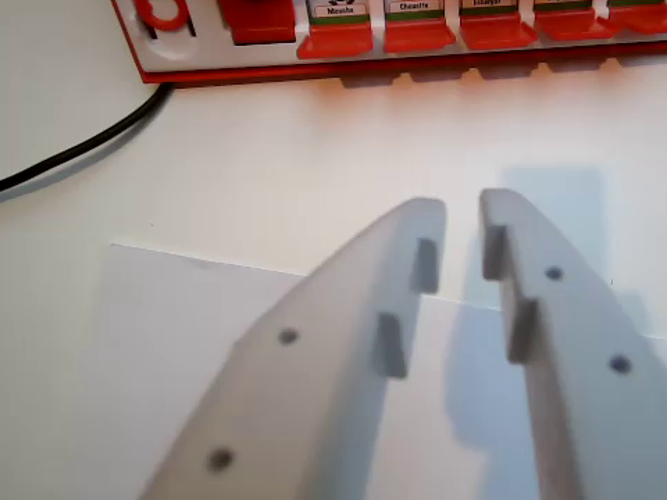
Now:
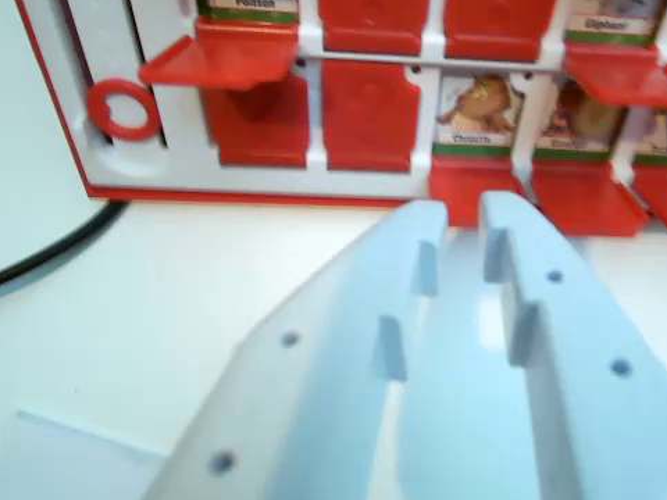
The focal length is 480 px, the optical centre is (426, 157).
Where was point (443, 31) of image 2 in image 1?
out of view
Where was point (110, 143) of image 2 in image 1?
[154, 37]
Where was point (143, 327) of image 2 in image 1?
[194, 173]
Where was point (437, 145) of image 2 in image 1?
[388, 13]
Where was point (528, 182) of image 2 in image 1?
[459, 33]
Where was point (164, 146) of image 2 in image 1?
[193, 33]
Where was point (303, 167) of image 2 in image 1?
[294, 41]
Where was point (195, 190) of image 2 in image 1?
[218, 69]
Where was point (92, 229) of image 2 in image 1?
[148, 107]
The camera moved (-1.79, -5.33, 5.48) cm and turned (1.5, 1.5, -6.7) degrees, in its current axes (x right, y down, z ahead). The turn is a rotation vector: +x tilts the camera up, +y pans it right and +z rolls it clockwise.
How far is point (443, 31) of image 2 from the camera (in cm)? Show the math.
Same point in image 1: out of view, so can't triangulate
Estimated depth ~ 12.2 cm
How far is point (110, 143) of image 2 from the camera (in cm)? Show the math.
Same point in image 1: (154, 37)
Lens distortion: small
Corrected for the turn = (154, 37) rotated by (-1.5, -1.5, 6.7) degrees = (155, 17)
Disparity in y = 17 - 143 = -126 px
Pixels from centre = 17 - 157 = -140 px
Depth = (focal length * move down - pixels from centre * move ahead) / disparity = (480 * (-5.33) - (-140) * 5.48) / (-126) = (-2558.4 - (-767.2)) / (-126) = -1791.2 / (-126) = 14.2 cm
